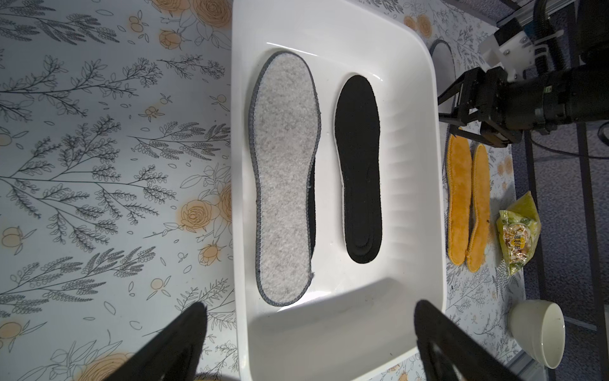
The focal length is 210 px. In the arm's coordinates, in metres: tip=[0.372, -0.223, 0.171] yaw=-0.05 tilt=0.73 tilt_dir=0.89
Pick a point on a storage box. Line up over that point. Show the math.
Storage box: at (330, 43)
Spot straight below the gripper: (242, 253)
Error right in the picture ≈ 0.089 m
Error up in the picture ≈ 0.230 m
Picture right, in the arm's axes = (cos(yaw), sin(yaw)) = (cos(-0.05), sin(-0.05)) = (0.999, -0.050)
Picture up, in the arm's axes = (-sin(yaw), cos(yaw)) = (0.050, 0.999)
Move = error right × picture right + error up × picture up = 0.089 × (0.999, -0.050) + 0.230 × (0.050, 0.999) = (0.100, 0.225) m
New position = tip + move = (0.372, -0.223) + (0.100, 0.225) = (0.472, 0.002) m
Distance to move = √(0.100² + 0.225²) = 0.246 m
Already lined up (within 0.02 m)? 0.246 ≥ 0.02, so no
